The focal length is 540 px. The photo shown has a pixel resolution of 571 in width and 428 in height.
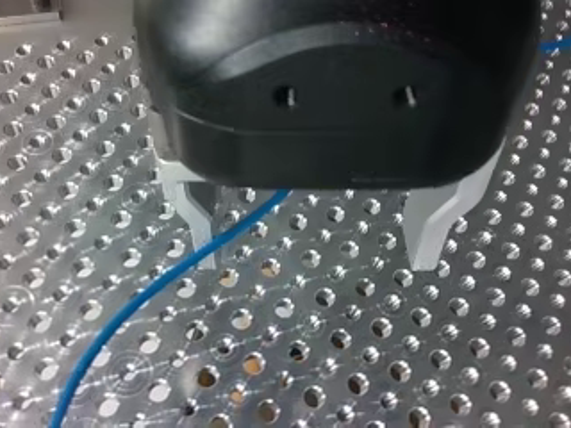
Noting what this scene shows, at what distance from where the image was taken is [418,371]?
236mm

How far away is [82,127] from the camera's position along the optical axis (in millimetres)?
269

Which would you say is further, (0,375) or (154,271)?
(154,271)

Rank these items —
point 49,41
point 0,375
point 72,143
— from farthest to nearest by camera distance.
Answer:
point 49,41
point 72,143
point 0,375

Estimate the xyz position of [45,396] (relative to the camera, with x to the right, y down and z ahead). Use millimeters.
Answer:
(-93, 71, 207)

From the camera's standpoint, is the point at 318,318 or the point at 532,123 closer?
the point at 318,318

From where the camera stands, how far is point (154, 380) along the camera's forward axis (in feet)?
0.710

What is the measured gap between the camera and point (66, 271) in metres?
0.233

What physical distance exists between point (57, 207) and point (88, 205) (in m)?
0.013

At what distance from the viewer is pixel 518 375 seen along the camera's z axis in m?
0.242

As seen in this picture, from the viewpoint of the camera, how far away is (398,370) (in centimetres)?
23.6

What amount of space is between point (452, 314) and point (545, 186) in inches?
3.90

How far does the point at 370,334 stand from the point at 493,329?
5.9cm

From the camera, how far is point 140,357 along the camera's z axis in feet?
0.721

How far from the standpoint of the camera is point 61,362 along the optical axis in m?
0.214

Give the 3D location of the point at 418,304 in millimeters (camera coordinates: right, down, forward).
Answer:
(61, 42, 251)

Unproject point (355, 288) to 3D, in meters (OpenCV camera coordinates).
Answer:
(0.033, 0.034, 0.251)

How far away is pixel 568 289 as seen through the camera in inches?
10.53

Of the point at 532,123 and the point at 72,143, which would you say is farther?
the point at 532,123

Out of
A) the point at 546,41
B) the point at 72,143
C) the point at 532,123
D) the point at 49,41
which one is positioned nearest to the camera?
the point at 72,143

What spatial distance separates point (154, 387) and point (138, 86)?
0.512 ft

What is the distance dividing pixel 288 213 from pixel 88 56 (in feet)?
0.457

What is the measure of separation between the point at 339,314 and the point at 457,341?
0.055m
